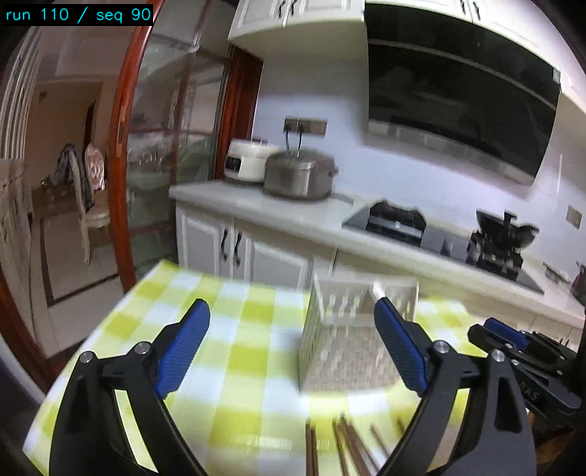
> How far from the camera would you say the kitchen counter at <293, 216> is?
69.5 cm
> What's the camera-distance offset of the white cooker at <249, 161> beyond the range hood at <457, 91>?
43.2 cm
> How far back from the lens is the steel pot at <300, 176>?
84.7 cm
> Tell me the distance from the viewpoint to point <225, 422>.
19.3 cm
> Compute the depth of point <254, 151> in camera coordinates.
99.5 cm
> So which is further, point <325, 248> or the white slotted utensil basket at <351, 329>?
point <325, 248>
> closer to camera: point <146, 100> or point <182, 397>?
point <182, 397>
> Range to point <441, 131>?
73.6 cm
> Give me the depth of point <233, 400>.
22.6 cm
